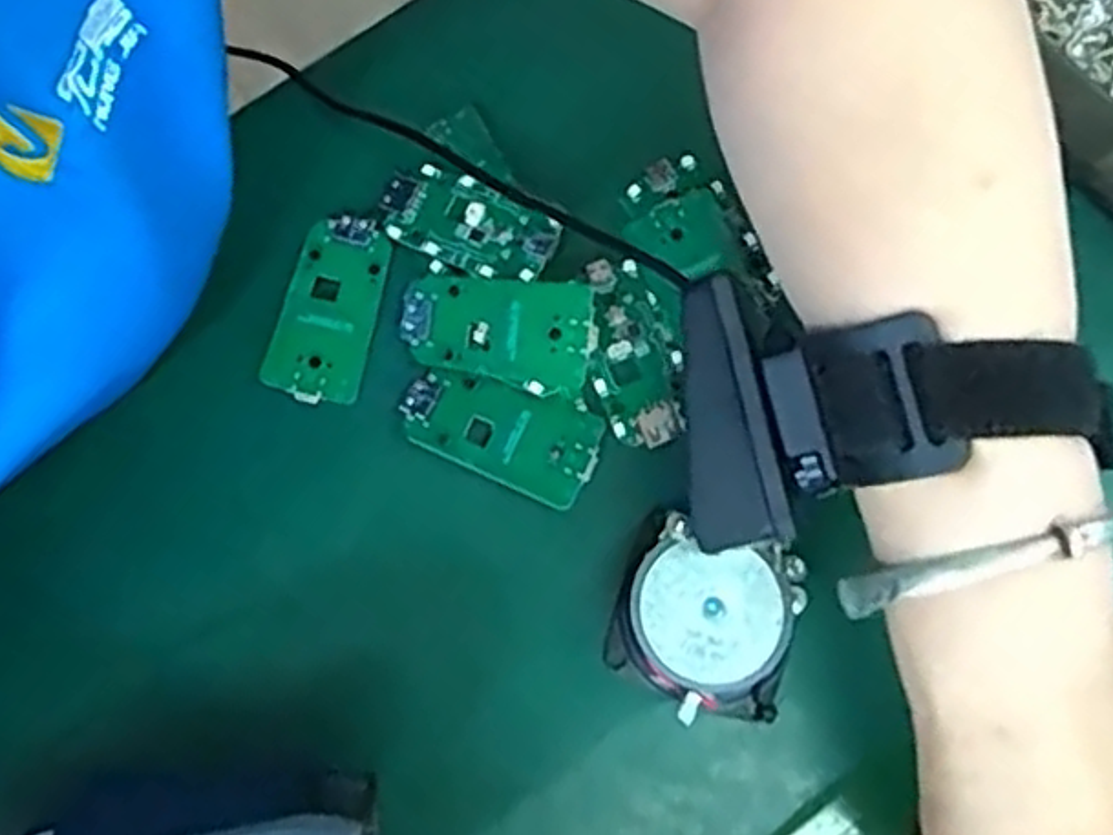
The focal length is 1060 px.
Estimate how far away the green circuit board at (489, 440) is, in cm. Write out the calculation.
Edges: (407, 385), (594, 470)
True size ≈ 6.5 cm
Size in pixels = √((594 − 407)² + (470 − 385)²) = 205 px
Depth = focal length × true size / size in pixels = 1060 × 6.5 / 205 = 33.6 cm
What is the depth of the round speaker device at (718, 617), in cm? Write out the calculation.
Edges: (731, 548), (683, 725)
True size ≈ 5.3 cm
Size in pixels = √((731 − 683)² + (725 − 548)²) = 183 px
Depth = focal length × true size / size in pixels = 1060 × 5.3 / 183 = 30.7 cm
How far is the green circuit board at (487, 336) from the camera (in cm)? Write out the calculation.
Edges: (401, 326), (595, 340)
True size ≈ 6.3 cm
Size in pixels = √((595 − 401)² + (340 − 326)²) = 195 px
Depth = focal length × true size / size in pixels = 1060 × 6.3 / 195 = 34.2 cm
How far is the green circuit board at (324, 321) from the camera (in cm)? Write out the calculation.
Edges: (354, 215), (303, 403)
True size ≈ 6.6 cm
Size in pixels = √((354 − 303)² + (403 − 215)²) = 195 px
Depth = focal length × true size / size in pixels = 1060 × 6.6 / 195 = 35.9 cm
